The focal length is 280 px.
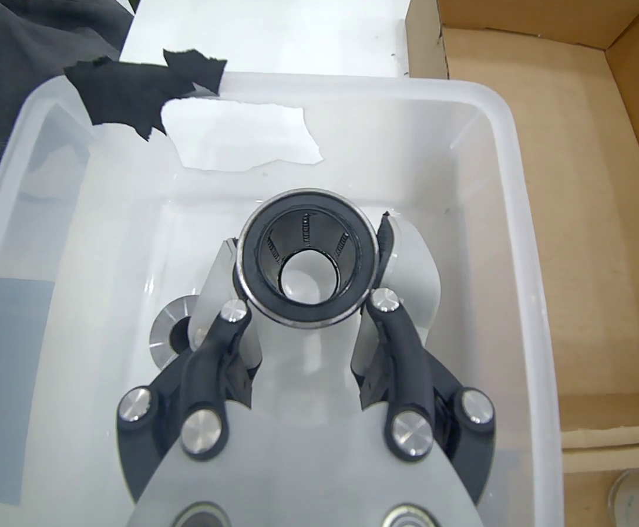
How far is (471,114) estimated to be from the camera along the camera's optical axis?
10.8 cm

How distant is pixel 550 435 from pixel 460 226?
3.21 inches

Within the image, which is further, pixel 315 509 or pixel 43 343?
pixel 43 343

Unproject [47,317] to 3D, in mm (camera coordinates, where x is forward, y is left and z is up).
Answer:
(119, 120, -24)

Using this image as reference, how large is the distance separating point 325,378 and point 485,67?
0.28 m

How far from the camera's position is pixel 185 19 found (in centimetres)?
23.5

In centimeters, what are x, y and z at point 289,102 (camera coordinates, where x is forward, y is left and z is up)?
(11.0, 1.3, 6.7)

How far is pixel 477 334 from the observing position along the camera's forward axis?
0.366ft

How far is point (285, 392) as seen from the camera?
174 millimetres

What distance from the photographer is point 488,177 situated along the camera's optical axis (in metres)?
0.11

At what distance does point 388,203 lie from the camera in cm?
19.2

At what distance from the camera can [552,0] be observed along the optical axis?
19.5cm

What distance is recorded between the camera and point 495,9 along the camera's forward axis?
20.8cm

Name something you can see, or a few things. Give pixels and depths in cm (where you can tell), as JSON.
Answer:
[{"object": "clear bin", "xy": [504, 135]}, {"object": "metal disc", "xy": [165, 333], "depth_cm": 13.0}, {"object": "empty box", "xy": [540, 176], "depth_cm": 20.0}, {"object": "black cylindrical bearing", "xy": [312, 224]}]

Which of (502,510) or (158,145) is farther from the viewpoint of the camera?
(158,145)

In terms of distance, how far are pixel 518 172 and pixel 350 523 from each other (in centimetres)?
11.4

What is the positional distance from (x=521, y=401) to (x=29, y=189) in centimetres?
19.2

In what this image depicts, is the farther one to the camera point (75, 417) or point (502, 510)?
point (75, 417)
